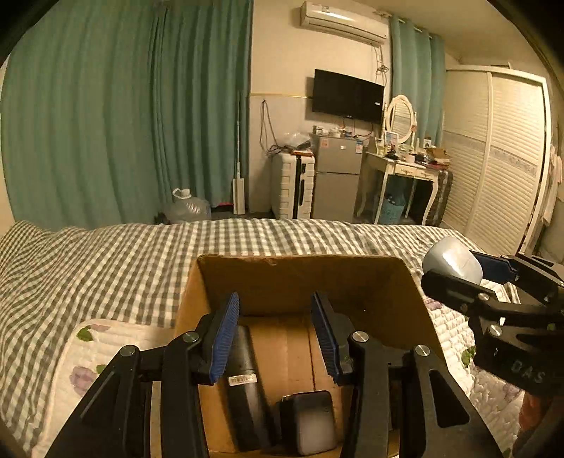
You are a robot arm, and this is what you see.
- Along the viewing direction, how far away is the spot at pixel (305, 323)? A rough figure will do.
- Depth: 10 in.
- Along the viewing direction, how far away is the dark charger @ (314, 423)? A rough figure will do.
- Depth: 5 in.
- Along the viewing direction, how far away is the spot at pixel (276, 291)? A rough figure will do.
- Depth: 9 in.
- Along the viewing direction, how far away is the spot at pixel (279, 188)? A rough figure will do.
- Depth: 69 in.
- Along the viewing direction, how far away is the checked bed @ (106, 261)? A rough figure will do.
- Depth: 12 in.
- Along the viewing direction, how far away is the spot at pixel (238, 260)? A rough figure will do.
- Depth: 8 in.
